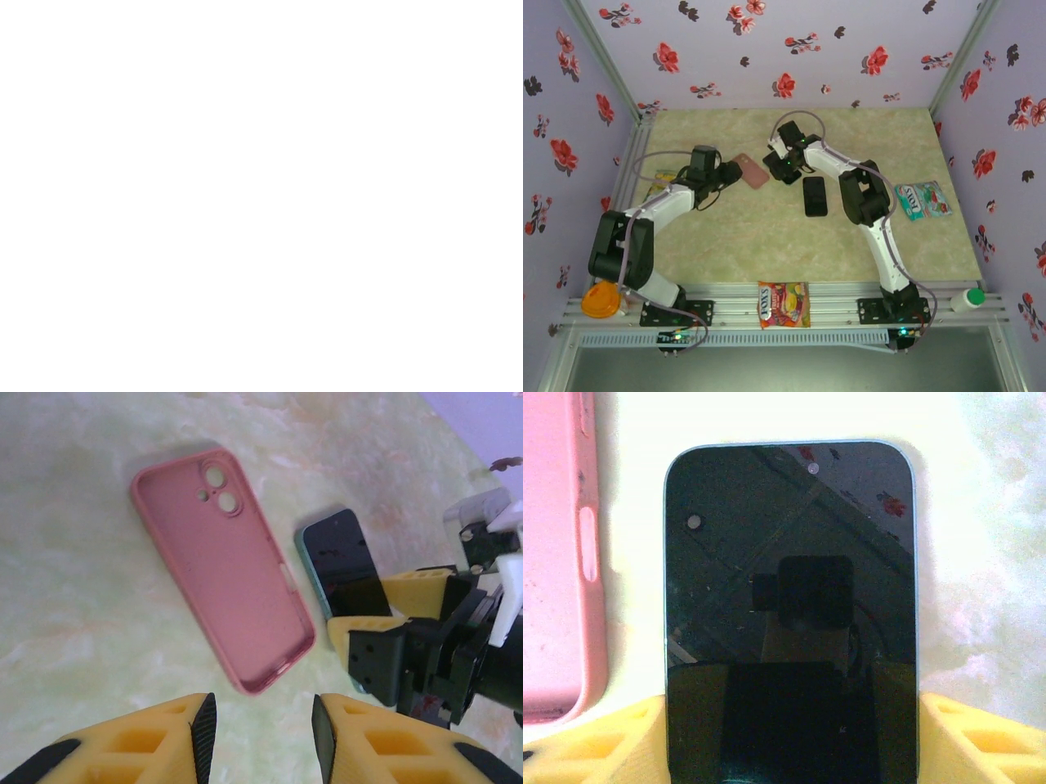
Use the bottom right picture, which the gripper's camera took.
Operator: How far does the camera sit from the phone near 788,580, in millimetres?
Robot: About 87 millimetres.
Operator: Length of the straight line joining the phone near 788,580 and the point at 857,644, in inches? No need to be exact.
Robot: roughly 1 inch
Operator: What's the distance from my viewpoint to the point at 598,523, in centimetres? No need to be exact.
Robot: It's roughly 10 centimetres from the lens.
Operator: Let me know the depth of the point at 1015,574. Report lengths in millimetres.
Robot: It's about 98 millimetres away.
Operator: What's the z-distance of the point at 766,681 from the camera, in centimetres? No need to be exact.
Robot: It's roughly 9 centimetres from the lens.
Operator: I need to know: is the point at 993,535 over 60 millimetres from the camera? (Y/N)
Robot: Y
